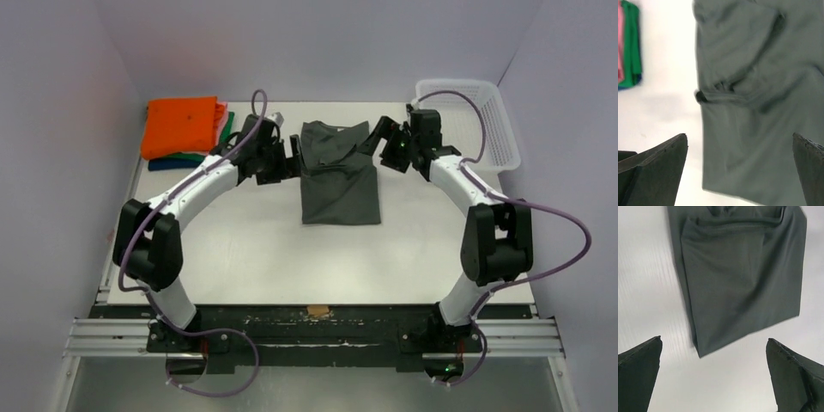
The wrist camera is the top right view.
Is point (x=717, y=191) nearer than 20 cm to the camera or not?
Nope

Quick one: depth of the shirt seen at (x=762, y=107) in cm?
About 28 cm

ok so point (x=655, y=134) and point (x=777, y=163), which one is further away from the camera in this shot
Point (x=655, y=134)

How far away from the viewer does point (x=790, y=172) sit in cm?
About 26 cm

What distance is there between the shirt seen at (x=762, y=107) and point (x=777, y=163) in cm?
About 8 cm

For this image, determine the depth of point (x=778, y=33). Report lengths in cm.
About 26 cm

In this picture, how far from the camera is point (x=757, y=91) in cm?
About 28 cm

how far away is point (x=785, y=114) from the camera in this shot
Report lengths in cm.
About 26 cm

